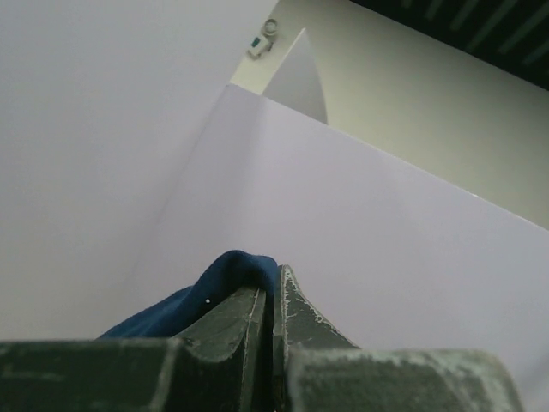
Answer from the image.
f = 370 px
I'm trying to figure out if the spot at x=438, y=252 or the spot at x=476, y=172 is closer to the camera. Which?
The spot at x=438, y=252.
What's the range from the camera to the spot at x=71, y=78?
0.52 m.
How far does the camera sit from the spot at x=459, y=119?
2.08 m.
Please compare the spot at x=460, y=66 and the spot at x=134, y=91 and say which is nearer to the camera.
The spot at x=134, y=91.
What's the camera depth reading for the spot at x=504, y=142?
2.02 m.
